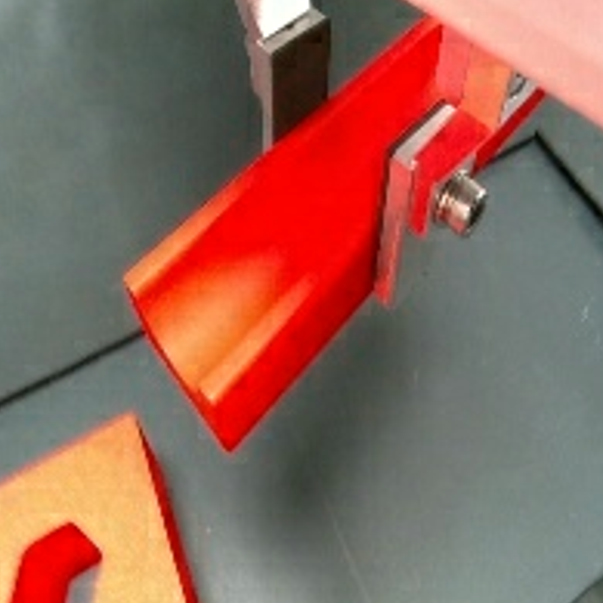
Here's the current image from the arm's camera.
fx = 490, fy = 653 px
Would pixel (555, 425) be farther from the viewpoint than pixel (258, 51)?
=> Yes
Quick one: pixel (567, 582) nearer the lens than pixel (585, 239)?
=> Yes
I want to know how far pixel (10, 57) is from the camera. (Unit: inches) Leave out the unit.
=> 9.8
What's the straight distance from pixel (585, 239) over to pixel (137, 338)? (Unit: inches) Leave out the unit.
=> 12.1
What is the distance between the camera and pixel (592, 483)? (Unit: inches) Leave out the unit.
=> 10.2
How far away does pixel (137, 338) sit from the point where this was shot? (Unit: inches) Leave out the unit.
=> 11.6
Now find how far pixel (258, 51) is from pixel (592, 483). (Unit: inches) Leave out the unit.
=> 9.9
